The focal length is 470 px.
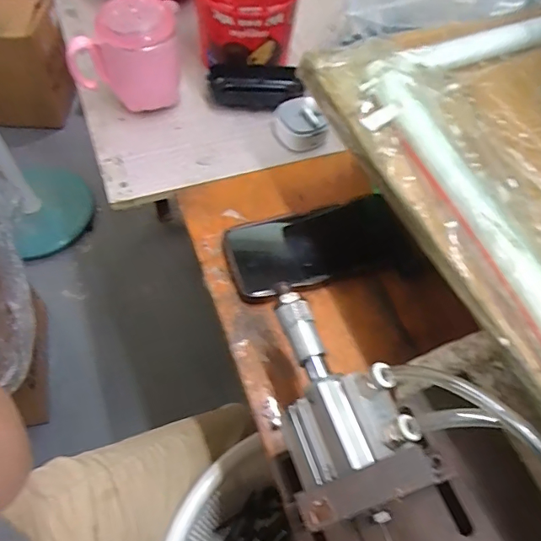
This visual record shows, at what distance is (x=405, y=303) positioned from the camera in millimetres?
407

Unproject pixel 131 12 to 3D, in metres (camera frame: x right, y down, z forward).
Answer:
(-0.134, -0.248, 0.466)

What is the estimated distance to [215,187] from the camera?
481mm

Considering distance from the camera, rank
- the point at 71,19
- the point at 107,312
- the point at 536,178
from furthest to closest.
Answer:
the point at 107,312, the point at 71,19, the point at 536,178

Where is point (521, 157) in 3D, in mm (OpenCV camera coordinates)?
(169, -76, 325)

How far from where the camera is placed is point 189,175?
487 millimetres

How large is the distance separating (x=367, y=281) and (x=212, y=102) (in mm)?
282

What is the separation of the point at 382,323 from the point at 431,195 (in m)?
0.14

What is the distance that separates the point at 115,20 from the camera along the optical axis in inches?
18.58

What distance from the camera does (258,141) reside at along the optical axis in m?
0.52

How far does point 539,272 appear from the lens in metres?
0.25

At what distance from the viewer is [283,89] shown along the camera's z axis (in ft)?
1.80

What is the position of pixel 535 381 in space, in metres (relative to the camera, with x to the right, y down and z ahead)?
(0.133, 0.056, 0.237)

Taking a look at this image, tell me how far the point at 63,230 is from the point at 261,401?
1095mm

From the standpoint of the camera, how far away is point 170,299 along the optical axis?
1.30 metres

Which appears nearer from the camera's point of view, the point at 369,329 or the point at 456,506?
the point at 456,506

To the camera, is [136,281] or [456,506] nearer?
[456,506]

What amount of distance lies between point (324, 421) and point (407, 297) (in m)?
0.17

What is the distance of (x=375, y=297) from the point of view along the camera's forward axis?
412 millimetres

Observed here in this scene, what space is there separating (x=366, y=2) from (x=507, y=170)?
0.756ft

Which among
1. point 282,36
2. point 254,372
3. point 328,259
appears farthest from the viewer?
point 282,36

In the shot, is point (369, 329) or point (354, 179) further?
point (354, 179)

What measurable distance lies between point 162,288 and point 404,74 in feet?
3.50
